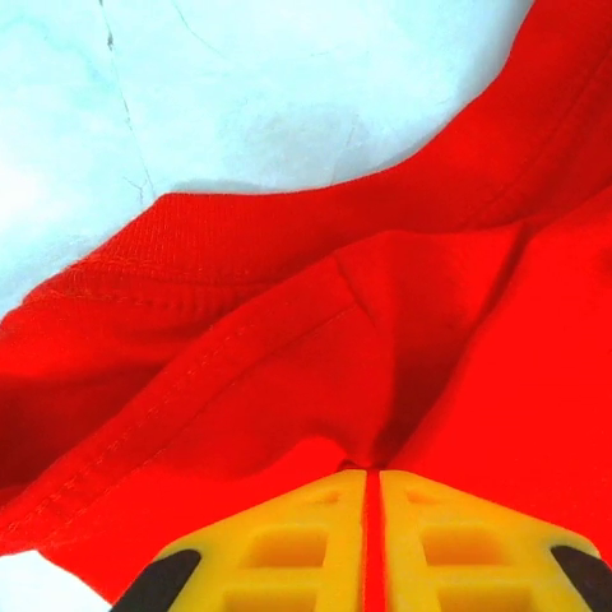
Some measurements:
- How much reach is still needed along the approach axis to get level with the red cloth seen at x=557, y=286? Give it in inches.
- 1.5 inches.
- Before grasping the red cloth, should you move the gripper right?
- Yes.
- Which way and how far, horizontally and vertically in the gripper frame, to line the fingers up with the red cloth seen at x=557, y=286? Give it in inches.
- Right by 1.7 inches / up by 1.0 inches.
